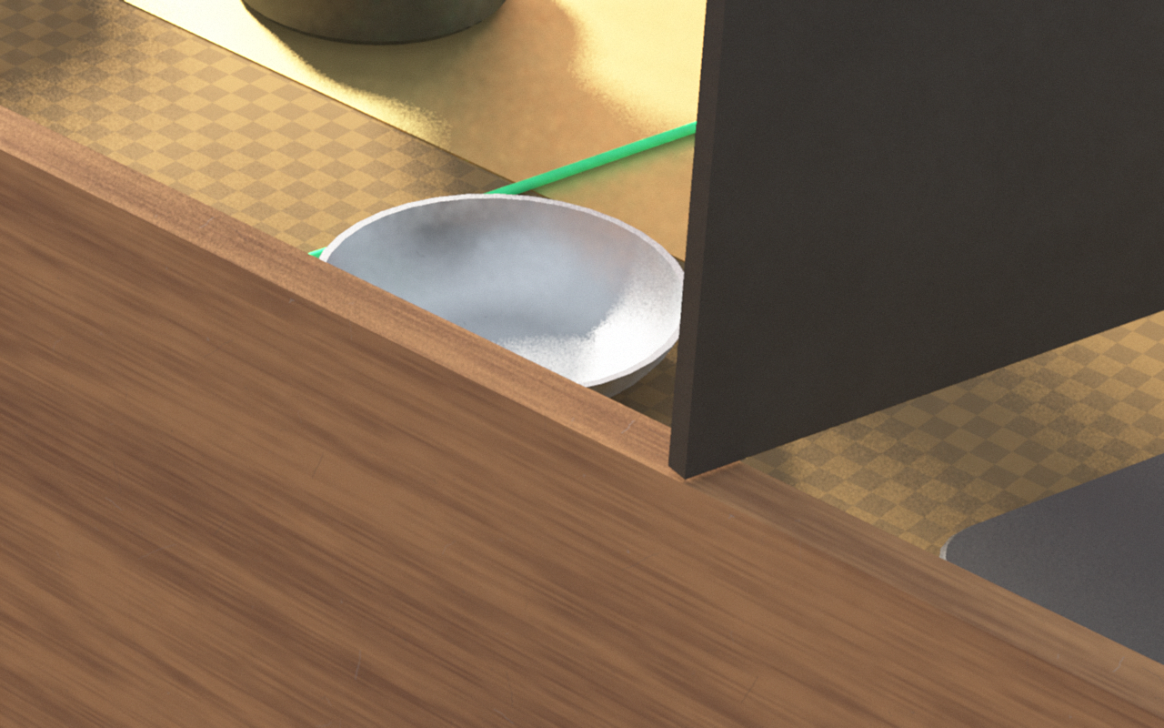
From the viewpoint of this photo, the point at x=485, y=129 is 152.6 centimeters away.
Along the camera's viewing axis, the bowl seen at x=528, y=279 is 141.3 centimeters out.
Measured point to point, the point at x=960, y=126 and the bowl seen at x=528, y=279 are 37.9 centimeters apart.
